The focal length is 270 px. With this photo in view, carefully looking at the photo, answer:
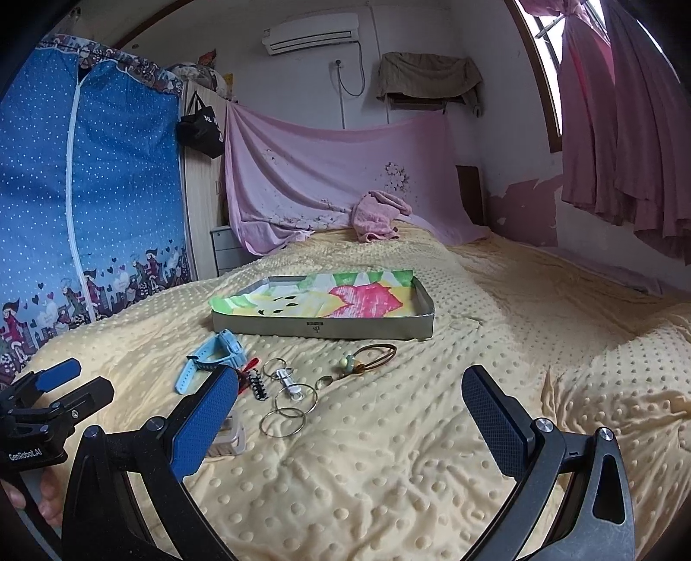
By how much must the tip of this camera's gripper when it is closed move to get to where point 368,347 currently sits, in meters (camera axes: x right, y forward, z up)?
(0.026, 0.201, -0.035)

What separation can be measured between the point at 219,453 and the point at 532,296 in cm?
76.9

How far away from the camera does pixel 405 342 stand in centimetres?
34.2

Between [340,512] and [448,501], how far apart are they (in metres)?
0.077

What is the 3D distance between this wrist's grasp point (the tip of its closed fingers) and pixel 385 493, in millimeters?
118

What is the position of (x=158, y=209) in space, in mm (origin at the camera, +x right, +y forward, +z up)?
(-905, 993, 391)

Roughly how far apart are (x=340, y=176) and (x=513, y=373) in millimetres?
1773

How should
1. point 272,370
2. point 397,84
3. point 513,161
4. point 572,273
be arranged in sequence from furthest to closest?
1. point 397,84
2. point 513,161
3. point 572,273
4. point 272,370

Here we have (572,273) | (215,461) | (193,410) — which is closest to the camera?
(193,410)

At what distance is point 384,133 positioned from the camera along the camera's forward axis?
67.09 inches

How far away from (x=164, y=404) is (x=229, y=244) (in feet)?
4.967

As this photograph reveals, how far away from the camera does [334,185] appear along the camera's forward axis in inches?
68.80

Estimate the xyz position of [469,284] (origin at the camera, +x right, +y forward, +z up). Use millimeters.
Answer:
(296, 596, 17)

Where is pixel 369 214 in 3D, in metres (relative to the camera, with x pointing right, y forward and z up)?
(0.124, 1.422, 0.421)

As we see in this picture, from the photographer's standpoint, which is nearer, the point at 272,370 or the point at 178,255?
the point at 272,370

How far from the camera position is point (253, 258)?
5.173ft

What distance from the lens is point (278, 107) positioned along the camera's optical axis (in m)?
1.697

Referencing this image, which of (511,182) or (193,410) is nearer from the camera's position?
(193,410)

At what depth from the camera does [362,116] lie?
67.12 inches

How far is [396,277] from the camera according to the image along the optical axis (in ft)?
1.891

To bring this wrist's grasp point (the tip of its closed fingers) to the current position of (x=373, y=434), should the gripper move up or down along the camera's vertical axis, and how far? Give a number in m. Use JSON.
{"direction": "down", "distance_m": 0.088}

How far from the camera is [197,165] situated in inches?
53.28

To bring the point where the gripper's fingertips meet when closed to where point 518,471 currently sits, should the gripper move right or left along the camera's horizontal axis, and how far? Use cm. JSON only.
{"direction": "right", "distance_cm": 4.9}

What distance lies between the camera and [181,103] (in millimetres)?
1056

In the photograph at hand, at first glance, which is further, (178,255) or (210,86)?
(210,86)

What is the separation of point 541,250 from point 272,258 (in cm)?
118.9

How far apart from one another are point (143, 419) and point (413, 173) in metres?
1.955
